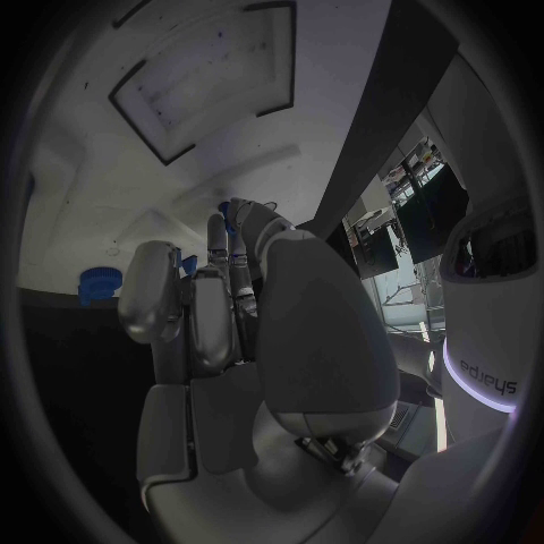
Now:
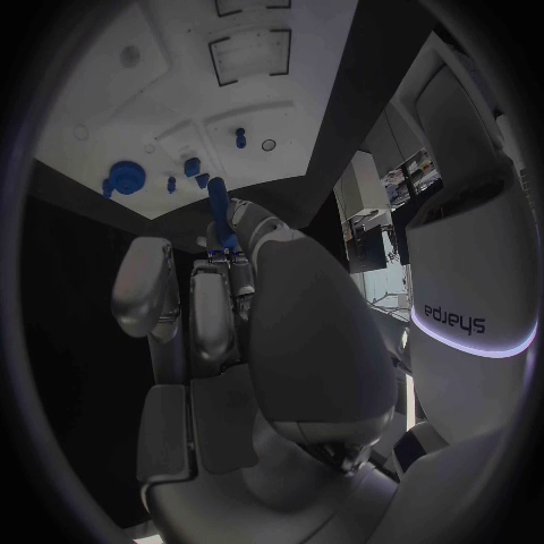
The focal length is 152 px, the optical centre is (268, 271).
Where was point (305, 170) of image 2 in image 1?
[314, 214]
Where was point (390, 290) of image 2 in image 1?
[402, 283]
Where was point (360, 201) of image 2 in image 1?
[364, 208]
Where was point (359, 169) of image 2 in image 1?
hidden
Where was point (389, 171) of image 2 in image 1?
[390, 171]
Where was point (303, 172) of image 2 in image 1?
[311, 217]
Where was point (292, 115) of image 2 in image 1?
[298, 164]
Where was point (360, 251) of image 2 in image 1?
[369, 255]
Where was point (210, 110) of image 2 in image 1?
[172, 192]
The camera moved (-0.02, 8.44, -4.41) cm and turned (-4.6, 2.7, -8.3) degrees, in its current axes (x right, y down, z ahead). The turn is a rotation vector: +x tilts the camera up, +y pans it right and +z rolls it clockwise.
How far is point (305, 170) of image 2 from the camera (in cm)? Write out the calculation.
Match in image 1: (314, 214)
Lens distortion: too large to triangulate
Depth by eye: about 29.2 cm
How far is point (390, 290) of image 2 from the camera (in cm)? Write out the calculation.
Match in image 1: (402, 283)
Lens distortion: too large to triangulate
Depth by eye: about 291.4 cm
